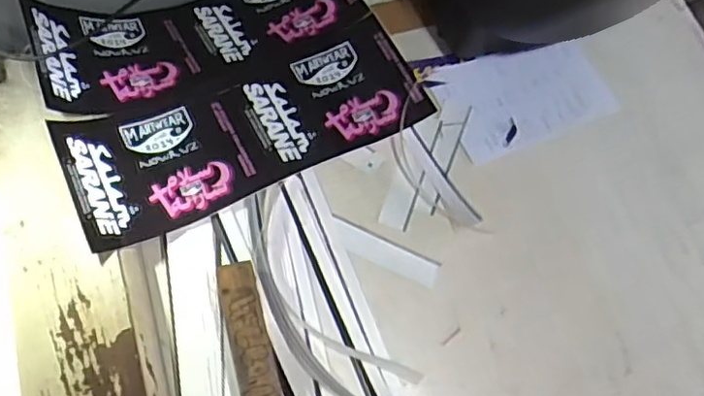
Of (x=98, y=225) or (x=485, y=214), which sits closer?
(x=98, y=225)

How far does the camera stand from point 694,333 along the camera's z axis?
708mm

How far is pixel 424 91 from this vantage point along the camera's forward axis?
739 mm

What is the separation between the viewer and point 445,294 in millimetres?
677

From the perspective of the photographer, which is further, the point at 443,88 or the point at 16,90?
the point at 443,88

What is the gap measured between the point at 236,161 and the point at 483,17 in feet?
1.11

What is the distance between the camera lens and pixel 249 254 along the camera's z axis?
0.65m

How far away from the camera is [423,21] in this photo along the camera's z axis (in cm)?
80.9

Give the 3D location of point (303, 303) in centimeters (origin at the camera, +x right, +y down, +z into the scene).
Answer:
(-5.3, 11.1, 66.2)

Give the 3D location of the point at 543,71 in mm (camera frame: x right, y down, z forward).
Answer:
(225, -152, 790)

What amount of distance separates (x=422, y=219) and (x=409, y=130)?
10.5 centimetres

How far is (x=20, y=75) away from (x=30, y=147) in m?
0.09

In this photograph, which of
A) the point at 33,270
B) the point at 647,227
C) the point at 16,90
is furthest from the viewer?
the point at 647,227

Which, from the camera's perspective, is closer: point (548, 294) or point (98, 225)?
point (98, 225)

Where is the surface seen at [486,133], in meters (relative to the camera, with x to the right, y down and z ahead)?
(0.152, -0.075, 0.756)

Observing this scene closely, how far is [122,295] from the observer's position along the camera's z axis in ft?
1.92

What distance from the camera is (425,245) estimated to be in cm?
69.5

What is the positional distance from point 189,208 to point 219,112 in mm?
120

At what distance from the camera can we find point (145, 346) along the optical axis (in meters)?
0.58

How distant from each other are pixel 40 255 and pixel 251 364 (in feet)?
0.77

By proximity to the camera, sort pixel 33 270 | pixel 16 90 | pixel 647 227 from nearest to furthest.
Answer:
1. pixel 33 270
2. pixel 16 90
3. pixel 647 227

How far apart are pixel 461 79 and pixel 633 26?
0.23m

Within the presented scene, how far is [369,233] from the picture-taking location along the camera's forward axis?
2.284 ft
